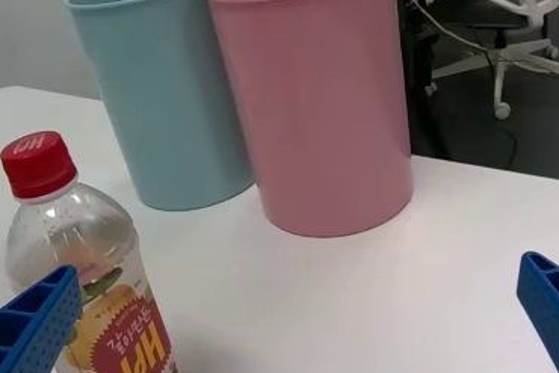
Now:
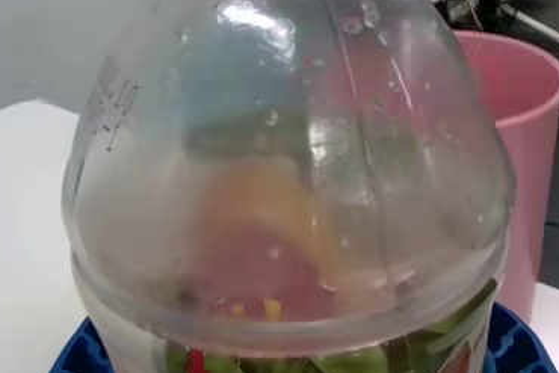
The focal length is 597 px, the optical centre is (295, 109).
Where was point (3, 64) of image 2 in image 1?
out of view
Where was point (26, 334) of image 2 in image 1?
[0, 240]
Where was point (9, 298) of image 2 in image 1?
out of view
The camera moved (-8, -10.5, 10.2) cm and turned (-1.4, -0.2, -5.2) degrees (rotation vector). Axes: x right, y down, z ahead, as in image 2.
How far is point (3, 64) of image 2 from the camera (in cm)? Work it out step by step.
Same point in image 1: out of view, so can't triangulate
Depth: about 149.0 cm
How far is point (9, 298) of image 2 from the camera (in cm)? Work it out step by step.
Same point in image 1: out of view, so can't triangulate
Depth: about 55.8 cm
